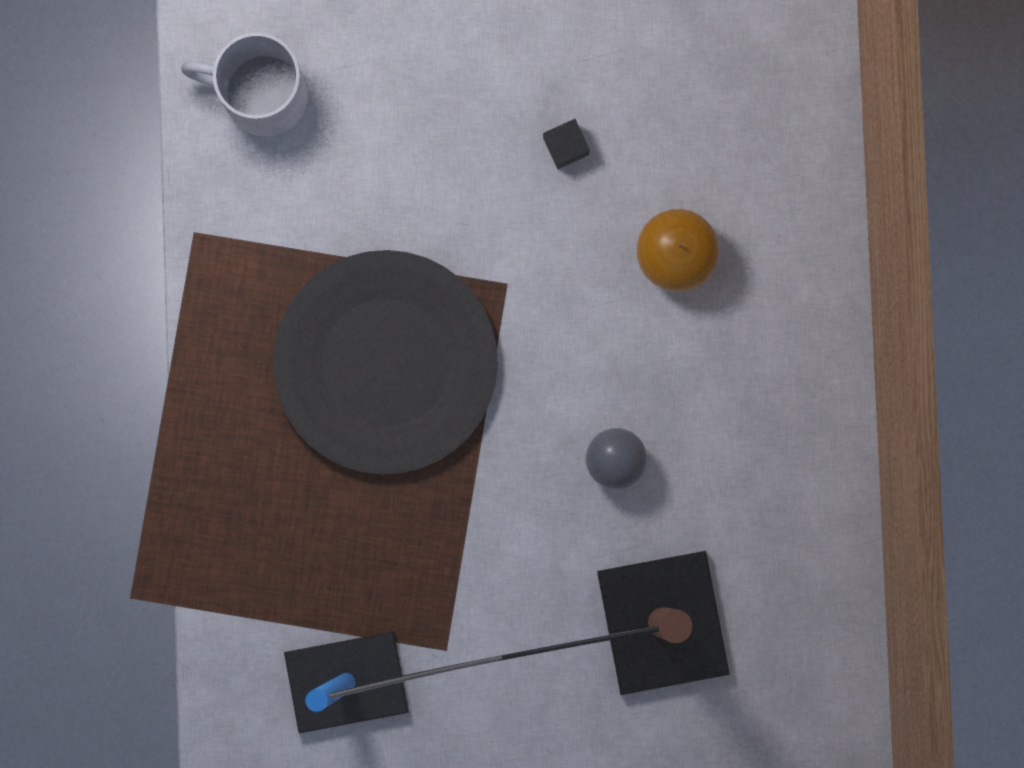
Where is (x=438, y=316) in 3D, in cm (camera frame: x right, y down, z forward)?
(-7.1, -6.5, 274.4)

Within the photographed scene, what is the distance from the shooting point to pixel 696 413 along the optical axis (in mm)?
2744

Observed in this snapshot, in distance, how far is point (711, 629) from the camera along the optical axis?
2.715 meters

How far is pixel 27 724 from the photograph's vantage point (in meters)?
3.648

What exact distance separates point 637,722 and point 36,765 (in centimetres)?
118.6

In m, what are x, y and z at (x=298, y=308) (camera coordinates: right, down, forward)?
(-0.205, -0.073, 2.736)

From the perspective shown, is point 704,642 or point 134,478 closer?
point 704,642

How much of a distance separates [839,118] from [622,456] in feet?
1.307

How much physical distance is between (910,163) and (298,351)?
0.625 meters

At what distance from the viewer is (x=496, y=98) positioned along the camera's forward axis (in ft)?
9.071

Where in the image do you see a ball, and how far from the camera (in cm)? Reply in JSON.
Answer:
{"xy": [616, 458], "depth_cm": 268.2}

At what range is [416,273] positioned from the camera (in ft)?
8.989

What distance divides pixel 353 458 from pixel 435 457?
0.079 metres

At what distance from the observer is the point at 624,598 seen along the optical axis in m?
2.717

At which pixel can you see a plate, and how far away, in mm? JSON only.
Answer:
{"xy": [385, 362], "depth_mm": 2743}

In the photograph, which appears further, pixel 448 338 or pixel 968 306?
pixel 968 306

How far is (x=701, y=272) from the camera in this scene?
2693mm

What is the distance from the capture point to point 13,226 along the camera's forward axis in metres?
3.692

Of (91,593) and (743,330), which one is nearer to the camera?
(743,330)
